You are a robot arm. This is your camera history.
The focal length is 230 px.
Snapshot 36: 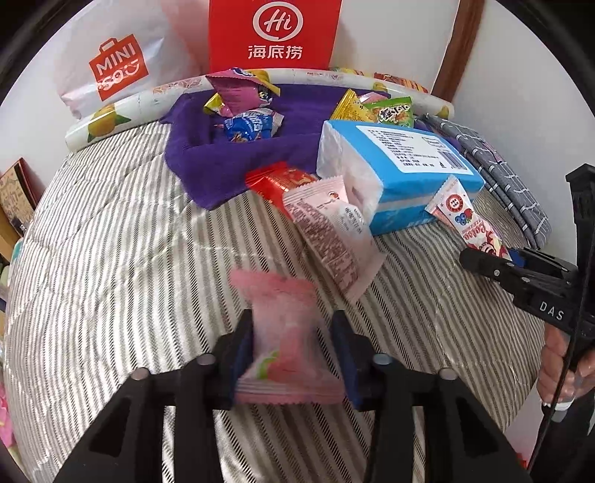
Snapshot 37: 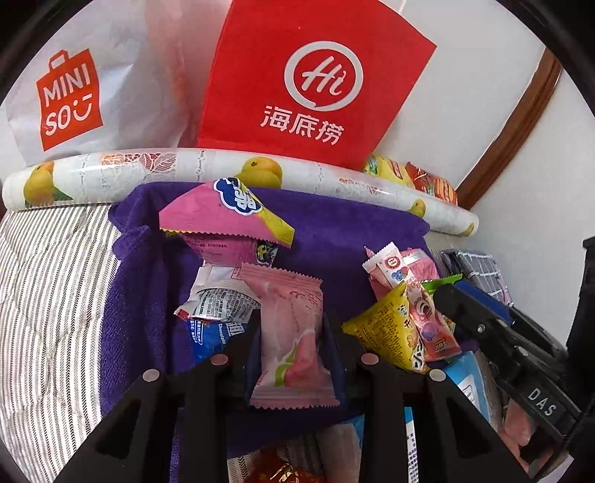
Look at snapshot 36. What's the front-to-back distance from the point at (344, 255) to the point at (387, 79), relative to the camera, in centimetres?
Estimated 28.4cm.
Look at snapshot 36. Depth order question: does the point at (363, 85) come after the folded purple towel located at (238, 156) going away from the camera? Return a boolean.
true
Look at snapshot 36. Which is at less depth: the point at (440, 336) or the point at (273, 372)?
The point at (273, 372), it seems.
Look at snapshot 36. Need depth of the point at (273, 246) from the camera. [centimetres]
15.7cm or so.
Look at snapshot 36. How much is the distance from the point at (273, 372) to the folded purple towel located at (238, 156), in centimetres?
roughly 14.9cm
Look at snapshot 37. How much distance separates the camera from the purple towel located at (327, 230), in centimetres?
Maybe 25.6cm.
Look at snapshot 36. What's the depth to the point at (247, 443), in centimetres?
8.7cm or so.
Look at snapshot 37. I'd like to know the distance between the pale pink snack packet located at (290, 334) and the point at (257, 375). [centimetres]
roughly 2.4cm
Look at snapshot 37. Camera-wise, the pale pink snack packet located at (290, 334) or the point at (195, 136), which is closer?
The pale pink snack packet located at (290, 334) is nearer the lens.
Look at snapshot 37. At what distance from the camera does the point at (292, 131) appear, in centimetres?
23.1cm.
